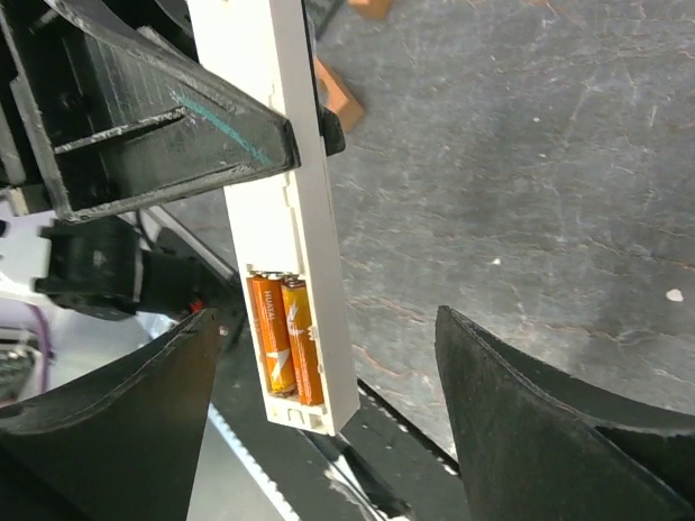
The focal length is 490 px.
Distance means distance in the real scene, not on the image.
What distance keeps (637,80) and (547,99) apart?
50mm

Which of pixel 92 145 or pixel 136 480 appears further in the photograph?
pixel 92 145

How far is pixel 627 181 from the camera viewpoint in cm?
28.2

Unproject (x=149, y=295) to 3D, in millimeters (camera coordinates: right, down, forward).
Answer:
(-188, 34, 454)

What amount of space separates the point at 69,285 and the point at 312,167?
1.073 ft

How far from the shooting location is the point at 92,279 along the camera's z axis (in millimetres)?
395

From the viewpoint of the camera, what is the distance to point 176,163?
0.150 m

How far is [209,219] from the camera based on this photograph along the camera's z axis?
0.529 m

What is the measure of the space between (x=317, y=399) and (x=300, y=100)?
0.315 ft

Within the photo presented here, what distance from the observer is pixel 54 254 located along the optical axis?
0.390 m

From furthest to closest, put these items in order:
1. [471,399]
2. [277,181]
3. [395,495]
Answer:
[395,495]
[277,181]
[471,399]

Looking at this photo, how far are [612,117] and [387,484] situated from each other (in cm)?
27.7

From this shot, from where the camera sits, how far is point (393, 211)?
379mm

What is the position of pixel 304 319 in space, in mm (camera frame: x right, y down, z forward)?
(-14, 19, 156)

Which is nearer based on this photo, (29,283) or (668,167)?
(668,167)

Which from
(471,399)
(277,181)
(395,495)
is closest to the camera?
(471,399)

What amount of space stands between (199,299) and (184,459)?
0.395m

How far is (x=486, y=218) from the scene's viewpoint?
330 mm

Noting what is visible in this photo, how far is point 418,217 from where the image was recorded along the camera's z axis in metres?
0.364

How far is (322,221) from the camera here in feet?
0.501

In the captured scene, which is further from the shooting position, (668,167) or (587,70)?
(587,70)

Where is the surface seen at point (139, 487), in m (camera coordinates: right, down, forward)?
(-0.038, 0.041, 0.086)

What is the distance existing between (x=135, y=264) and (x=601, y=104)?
0.382 metres
